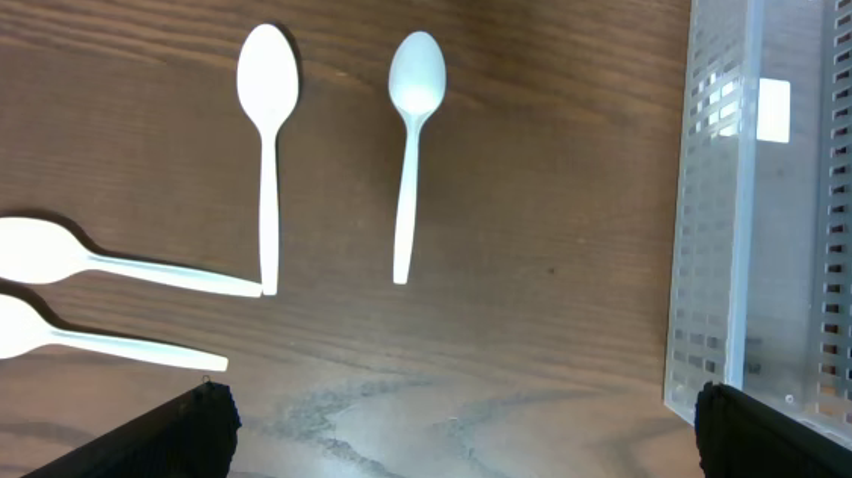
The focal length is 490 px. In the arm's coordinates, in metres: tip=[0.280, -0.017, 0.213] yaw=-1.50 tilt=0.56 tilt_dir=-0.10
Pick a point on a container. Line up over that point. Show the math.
Container: at (805, 304)
Going straight down, the gripper lands at: (422, 320)
Offset right in the image ≈ 0.267 m
Offset up in the image ≈ 0.011 m
Image right, in the arm's axes = (cos(yaw), sin(yaw)) = (cos(-1.50), sin(-1.50)) = (0.071, -0.997)
Image up, in the arm's axes = (-sin(yaw), cos(yaw)) = (0.997, 0.071)
Move = offset right × image right + offset up × image up = 0.267 × (0.071, -0.997) + 0.011 × (0.997, 0.071) = (0.030, -0.265) m
New position = tip + move = (0.280, -0.017) + (0.030, -0.265) = (0.310, -0.282) m
Distance to move = √(0.030² + (-0.265)²) = 0.267 m
Lined up before moving (within 0.02 m)? 0.267 ≥ 0.02, so no
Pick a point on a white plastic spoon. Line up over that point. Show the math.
White plastic spoon: at (27, 250)
Going straight down, the gripper lands at: (422, 320)
Offset right in the image ≈ -0.239 m
Offset up in the image ≈ 0.040 m
Image right, in the arm's axes = (cos(yaw), sin(yaw)) = (cos(-1.50), sin(-1.50)) = (0.071, -0.997)
Image up, in the arm's axes = (-sin(yaw), cos(yaw)) = (0.997, 0.071)
Move = offset right × image right + offset up × image up = -0.239 × (0.071, -0.997) + 0.040 × (0.997, 0.071) = (0.023, 0.241) m
New position = tip + move = (0.280, -0.017) + (0.023, 0.241) = (0.303, 0.224) m
Distance to move = √(0.023² + 0.241²) = 0.242 m
Lined up before moving (within 0.02 m)? 0.242 ≥ 0.02, so no
